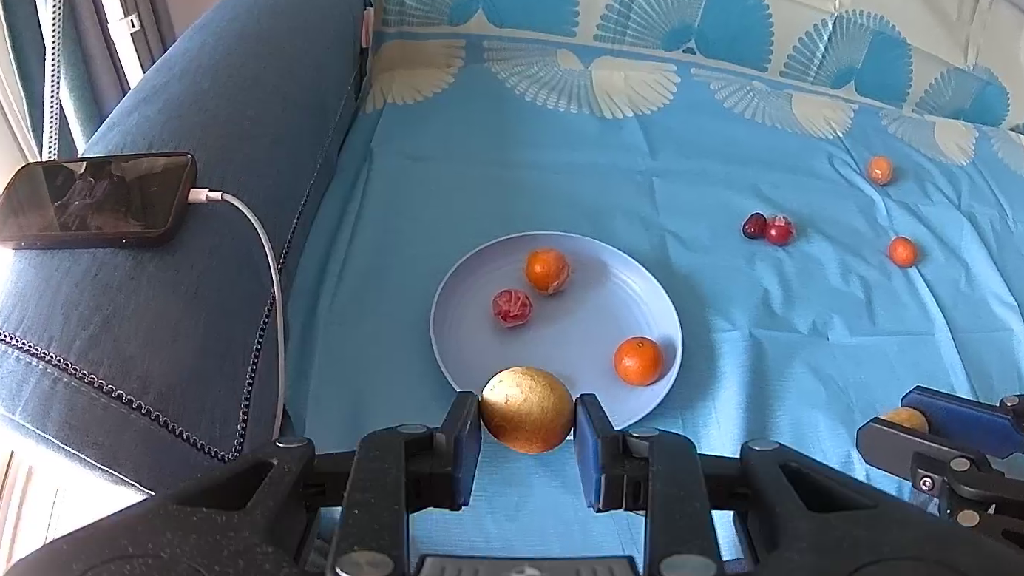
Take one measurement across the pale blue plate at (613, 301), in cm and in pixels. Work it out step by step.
Physical size ~ 20.3 cm
Opposite edges: (436, 293), (682, 350)
Apparent size = sqrt((682 - 436)**2 + (350 - 293)**2) = 253 px
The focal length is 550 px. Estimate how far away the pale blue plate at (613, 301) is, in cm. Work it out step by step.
Depth = focal length * physical size / apparent size = 550 * 20.3 / 253 = 44.1 cm
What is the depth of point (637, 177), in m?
0.600
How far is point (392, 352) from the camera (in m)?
0.415
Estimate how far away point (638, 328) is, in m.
0.455
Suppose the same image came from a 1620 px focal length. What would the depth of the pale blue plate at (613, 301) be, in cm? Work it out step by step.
Depth = focal length * physical size / apparent size = 1620 * 20.3 / 253 = 130.0 cm
